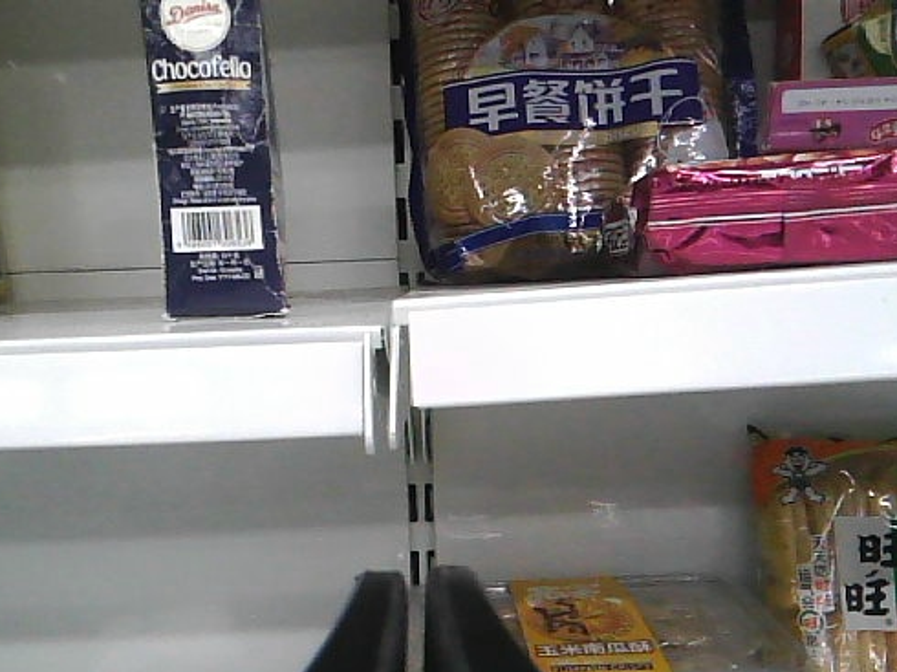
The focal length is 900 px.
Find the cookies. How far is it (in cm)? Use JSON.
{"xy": [213, 158], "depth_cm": 31.7}
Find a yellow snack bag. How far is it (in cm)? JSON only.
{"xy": [861, 588], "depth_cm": 56.3}
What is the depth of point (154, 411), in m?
0.27
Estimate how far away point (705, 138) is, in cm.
49.2
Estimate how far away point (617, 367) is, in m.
0.25
